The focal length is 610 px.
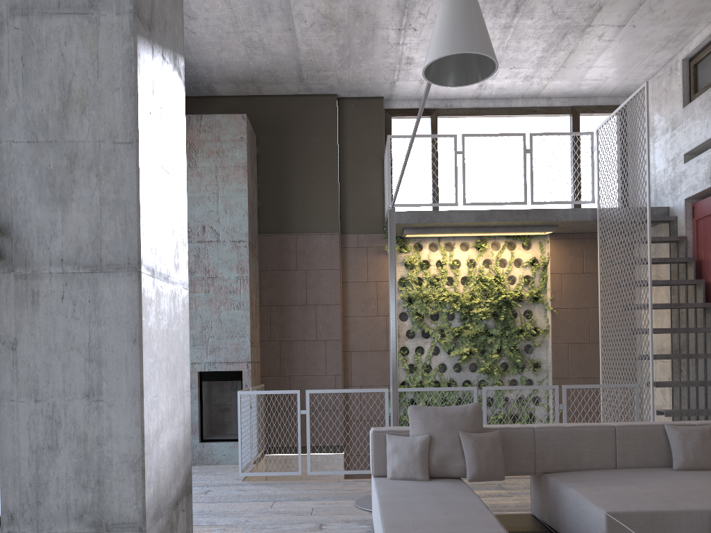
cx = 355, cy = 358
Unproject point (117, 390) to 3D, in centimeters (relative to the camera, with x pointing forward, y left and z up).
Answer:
(170, 67, -9)

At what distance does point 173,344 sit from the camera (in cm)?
200

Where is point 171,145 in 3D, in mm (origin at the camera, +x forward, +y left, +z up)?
(2026, 611, 709)

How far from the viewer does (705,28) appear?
709 cm

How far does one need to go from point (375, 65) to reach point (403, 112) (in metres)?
1.15

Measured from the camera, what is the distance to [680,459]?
449 cm

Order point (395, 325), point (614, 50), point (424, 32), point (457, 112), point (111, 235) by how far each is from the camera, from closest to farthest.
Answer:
point (111, 235), point (395, 325), point (424, 32), point (614, 50), point (457, 112)

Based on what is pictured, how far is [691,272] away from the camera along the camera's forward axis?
747cm

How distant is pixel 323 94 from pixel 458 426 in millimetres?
6128

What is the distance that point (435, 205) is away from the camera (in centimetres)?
793

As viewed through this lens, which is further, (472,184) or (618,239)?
(472,184)

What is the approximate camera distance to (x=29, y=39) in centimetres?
170

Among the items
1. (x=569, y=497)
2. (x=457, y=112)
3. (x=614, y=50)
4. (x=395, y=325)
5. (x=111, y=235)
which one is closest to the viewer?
(x=111, y=235)

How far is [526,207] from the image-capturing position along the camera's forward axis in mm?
8963

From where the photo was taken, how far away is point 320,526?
4.89 m

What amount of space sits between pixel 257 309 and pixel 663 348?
5.54 meters

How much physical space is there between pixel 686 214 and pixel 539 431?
15.2 feet

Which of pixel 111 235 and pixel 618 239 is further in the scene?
pixel 618 239

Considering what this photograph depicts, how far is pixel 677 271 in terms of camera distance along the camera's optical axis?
7.77 m

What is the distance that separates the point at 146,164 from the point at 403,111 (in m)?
7.88

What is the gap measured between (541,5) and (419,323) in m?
4.19

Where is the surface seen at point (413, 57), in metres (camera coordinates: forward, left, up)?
(7.69, -0.73, 3.79)
